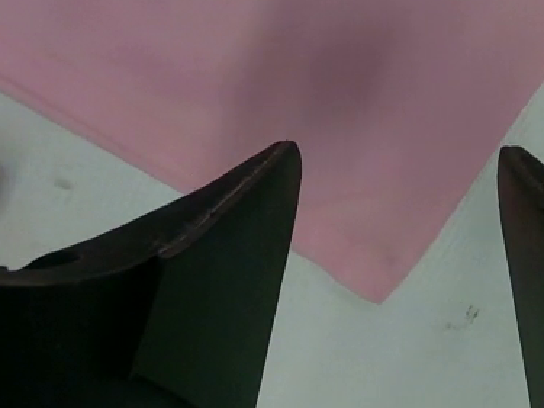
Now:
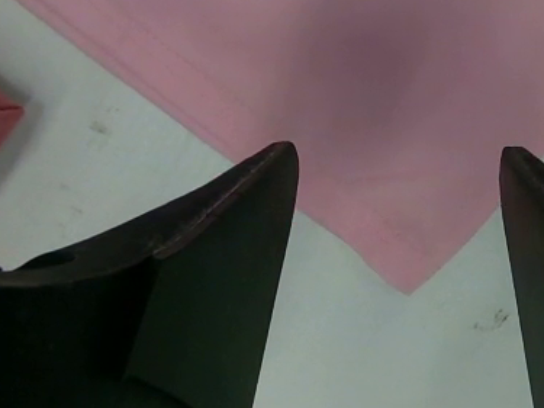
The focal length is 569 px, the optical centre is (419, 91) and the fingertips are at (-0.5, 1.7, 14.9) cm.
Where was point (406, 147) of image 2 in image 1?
[364, 163]
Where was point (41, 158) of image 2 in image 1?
[10, 219]
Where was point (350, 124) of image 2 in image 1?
[306, 147]
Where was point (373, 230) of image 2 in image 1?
[339, 246]
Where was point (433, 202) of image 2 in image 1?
[395, 212]
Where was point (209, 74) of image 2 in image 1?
[162, 117]
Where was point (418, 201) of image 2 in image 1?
[380, 213]
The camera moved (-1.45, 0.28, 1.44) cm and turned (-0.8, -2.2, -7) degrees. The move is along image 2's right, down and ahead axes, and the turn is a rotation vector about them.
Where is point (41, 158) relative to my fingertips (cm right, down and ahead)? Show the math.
Match in image 1: (10, 219)
Lens distortion: small
Corrected for the turn = (10, 219) rotated by (0.8, 2.2, 7) degrees = (32, 159)
Parallax in x = 32 − 41 = -9 px, too small to triangulate
Estimated depth ≈ 22.5 cm
Right of the camera ≈ -15.2 cm
Down from the camera ≈ 2.7 cm
From the fingertips = (right, down, depth) − fingertips = (-15.2, 2.7, 22.5) − (-0.5, 1.7, 14.9) = (-14.7, 1.0, 7.6) cm
Between the fingers? no
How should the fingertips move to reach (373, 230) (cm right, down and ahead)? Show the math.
Match in image 1: (339, 246)
Lens distortion: small
Corrected for the turn = (339, 246) rotated by (0.8, 2.2, 7) degrees = (344, 227)
Parallax in x = 344 − 373 = -29 px
Pixels from centre = 344 − 419 = -75 px
Depth = (focal length × move right − pixels from centre × move ahead) / parallax = (569 × (-1.45) − (-75) × 1.44) / (-29) = (-825.05 − (-108)) / (-29) = -717.05 / (-29) = 24.7 cm
Right of the camera = (x − centre x) × depth / focal length = (373 − 419) × 24.7 / 569 = -2.0 cm
Down from the camera = (y − centre y) × depth / focal length = (230 − 91) × 24.7 / 569 = 6.0 cm
From the fingertips = (right, down, depth) − fingertips = (-2.0, 6.0, 24.7) − (-0.5, 1.7, 14.9) = (-1.5, 4.3, 9.8) cm
Between the fingers? no
